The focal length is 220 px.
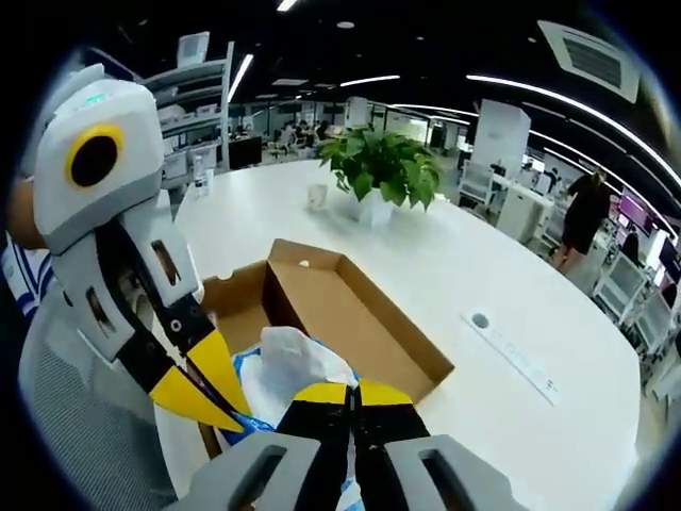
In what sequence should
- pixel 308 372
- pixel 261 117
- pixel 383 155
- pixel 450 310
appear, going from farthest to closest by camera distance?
pixel 261 117
pixel 383 155
pixel 450 310
pixel 308 372

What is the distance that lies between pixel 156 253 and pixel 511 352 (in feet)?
1.659

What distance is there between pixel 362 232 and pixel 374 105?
6355 millimetres

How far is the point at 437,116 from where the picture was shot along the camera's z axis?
15.399 feet

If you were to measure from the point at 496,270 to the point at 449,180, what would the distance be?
4.447 metres

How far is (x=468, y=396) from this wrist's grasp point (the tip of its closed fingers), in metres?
0.258

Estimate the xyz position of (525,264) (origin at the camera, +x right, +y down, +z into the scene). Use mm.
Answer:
(606, -31, 613)

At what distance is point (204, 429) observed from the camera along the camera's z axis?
0.485 feet

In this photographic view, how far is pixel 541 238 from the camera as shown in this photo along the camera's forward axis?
209.2cm

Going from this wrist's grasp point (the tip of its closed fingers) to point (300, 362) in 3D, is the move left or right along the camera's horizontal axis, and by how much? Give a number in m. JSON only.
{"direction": "left", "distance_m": 0.038}

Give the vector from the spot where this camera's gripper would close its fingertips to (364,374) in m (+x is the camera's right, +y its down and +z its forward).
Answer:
(0.004, 0.057, 0.106)

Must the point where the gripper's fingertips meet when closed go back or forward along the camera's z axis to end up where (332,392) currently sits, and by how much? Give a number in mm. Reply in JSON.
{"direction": "back", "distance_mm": 40}

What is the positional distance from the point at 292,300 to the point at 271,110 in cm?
655.2

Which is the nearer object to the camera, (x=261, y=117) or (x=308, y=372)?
(x=308, y=372)

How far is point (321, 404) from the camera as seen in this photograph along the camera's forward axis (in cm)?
7.7

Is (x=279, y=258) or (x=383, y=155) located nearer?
(x=279, y=258)

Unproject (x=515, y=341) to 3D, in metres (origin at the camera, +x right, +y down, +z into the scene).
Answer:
(0.338, 0.139, 0.357)

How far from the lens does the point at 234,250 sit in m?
0.530

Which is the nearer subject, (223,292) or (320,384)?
(320,384)

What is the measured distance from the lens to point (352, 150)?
1.598ft

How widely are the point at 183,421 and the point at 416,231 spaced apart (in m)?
0.749

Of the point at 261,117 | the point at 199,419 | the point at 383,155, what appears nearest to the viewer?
the point at 199,419

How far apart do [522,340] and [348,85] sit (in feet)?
22.047

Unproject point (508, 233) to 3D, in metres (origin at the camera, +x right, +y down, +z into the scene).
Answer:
(2.083, -0.525, 2.428)

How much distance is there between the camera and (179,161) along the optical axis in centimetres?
151.2

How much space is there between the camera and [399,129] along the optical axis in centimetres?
524.7

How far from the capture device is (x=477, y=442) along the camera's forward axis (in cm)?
21.0
